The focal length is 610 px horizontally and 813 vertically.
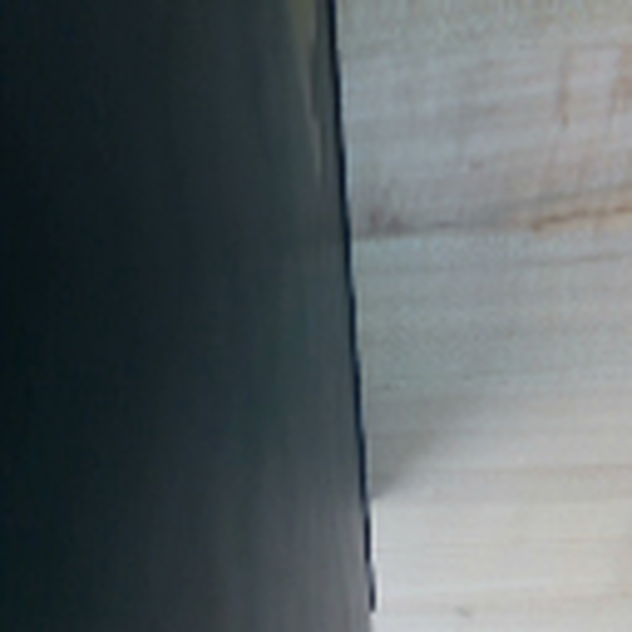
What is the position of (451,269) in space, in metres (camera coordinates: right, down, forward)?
(0.035, -0.009, 0.156)

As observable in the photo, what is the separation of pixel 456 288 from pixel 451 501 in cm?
5.8

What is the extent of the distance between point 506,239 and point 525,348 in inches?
1.06

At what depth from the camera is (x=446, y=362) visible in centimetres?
16.9

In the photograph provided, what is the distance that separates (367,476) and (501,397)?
4.3cm

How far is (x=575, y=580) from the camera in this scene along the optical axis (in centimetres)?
20.5

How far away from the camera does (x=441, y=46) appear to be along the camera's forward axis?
133 millimetres

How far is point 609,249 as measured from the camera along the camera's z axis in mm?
154

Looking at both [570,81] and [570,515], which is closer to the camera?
[570,81]

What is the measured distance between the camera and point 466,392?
0.567 ft

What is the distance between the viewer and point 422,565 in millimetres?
202

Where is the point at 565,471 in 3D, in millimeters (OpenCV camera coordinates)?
(75, 35, 185)

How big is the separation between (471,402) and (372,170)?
6.2cm

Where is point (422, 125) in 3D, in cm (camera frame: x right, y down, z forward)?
(2.4, -3.2, 14.0)

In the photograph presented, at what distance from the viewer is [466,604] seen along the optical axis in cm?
21.0

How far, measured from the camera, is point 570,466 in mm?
184

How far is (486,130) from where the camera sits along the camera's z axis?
0.462ft

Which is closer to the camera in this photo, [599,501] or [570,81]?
[570,81]

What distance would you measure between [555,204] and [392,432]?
65 mm

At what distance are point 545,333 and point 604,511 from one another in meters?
0.058
